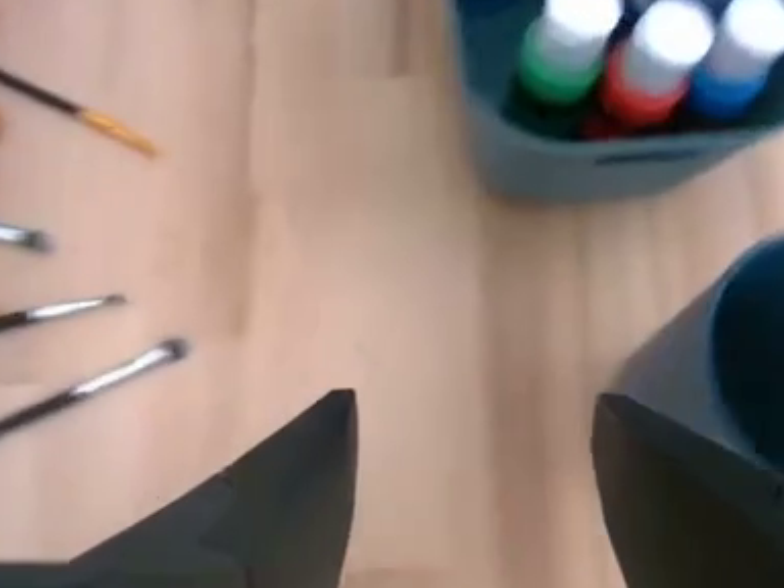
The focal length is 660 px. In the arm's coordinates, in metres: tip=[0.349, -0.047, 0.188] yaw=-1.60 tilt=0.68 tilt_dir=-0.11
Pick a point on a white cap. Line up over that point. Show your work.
White cap: pixel (670, 41)
Spot straight below the gripper: (420, 527)
Gap right in the image ≈ 0.082 m
Gap up in the image ≈ 0.162 m
Image right, in the arm's axes = (cos(yaw), sin(yaw)) = (cos(-1.60), sin(-1.60)) = (-0.029, -1.000)
Image up, in the arm's axes = (-sin(yaw), cos(yaw)) = (1.000, -0.029)
Move = gap right × image right + gap up × image up = 0.082 × (-0.029, -1.000) + 0.162 × (1.000, -0.029) = (0.160, -0.087) m
New position = tip + move = (0.349, -0.047) + (0.160, -0.087) = (0.509, -0.134) m
Distance to move = √(0.160² + (-0.087)²) = 0.182 m
Lined up to begin with (within 0.02 m)? 0.182 ≥ 0.02, so no
